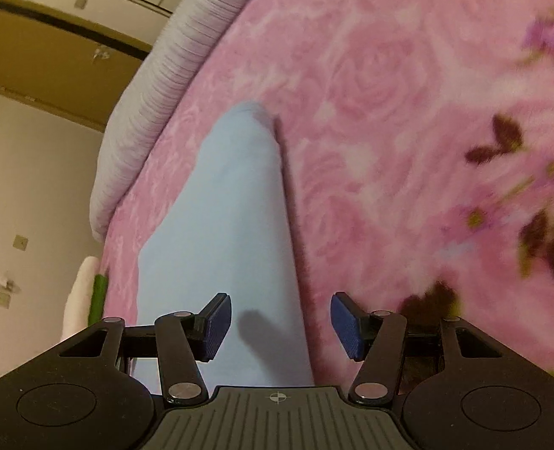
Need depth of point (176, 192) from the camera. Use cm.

50.3

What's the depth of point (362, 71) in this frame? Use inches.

8.1

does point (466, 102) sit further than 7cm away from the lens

Yes

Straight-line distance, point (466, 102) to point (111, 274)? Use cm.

88.8

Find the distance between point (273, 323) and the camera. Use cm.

16.2

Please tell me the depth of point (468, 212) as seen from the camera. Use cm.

11.7

